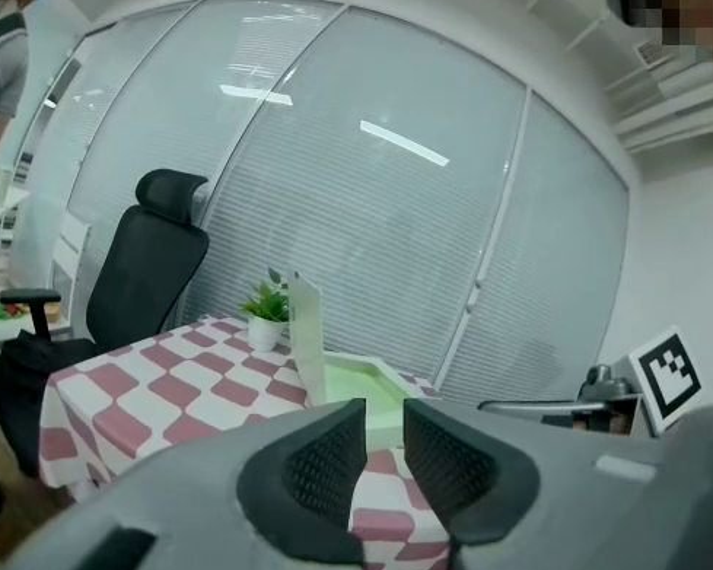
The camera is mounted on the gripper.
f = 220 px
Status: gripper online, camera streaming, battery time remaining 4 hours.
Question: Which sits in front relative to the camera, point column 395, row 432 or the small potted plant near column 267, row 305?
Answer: Point column 395, row 432

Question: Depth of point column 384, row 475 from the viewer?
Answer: 10.9 in

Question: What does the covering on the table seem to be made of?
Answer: It seems to be made of fabric, like a tablecloth.

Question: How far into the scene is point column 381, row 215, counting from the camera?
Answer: 31.5 in

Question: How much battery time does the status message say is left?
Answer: The status message says 4 hours of battery time remain.

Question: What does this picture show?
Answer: It shows a wide-angle view from a gripper facing a checkered table in an office-like room with glass partitions.

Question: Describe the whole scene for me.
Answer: A gripper with two dark textured fingers points toward a table with a pink and white checkered cover, which holds a potted plant and an open pale box. A black office chair stands to the left, and large glass panels with blinds fill the background. On the right there is a black and white square marker near a white wall.

